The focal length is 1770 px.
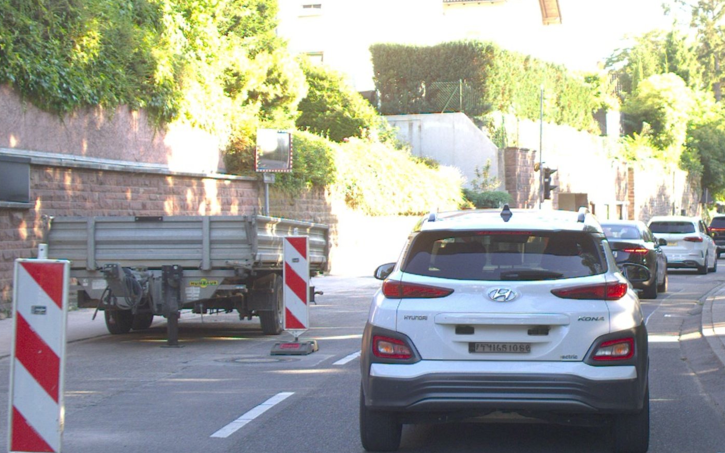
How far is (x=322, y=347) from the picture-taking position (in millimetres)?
19538

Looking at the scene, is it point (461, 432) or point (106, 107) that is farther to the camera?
point (106, 107)

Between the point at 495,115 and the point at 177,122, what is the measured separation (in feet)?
92.0

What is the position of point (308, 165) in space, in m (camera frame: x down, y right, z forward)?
(-1.35, -1.20, 39.46)

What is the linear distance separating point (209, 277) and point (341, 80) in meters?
40.9

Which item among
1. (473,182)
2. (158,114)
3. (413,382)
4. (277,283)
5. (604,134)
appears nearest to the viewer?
(413,382)

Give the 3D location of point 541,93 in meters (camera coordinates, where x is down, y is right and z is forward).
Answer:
(-4.94, 6.70, 66.13)

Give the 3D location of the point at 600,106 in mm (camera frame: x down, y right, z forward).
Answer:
(-5059, 10054, 74825)

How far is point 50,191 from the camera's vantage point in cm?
2726

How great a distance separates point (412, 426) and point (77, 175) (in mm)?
18479

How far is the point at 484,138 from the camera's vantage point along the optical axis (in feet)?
201

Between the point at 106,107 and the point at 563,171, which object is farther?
the point at 563,171

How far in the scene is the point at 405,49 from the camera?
63.1 metres

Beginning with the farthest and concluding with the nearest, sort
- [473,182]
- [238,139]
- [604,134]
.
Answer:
[604,134] > [473,182] > [238,139]

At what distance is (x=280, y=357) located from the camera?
18923mm

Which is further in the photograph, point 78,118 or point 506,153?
point 506,153

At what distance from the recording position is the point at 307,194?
138 ft

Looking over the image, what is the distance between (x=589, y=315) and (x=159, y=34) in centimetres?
2432

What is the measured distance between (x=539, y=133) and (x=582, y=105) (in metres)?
7.32

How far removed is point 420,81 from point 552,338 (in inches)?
2109

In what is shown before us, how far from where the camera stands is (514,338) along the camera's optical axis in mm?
10261

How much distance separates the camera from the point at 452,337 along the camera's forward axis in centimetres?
1033

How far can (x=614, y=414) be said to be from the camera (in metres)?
10.2
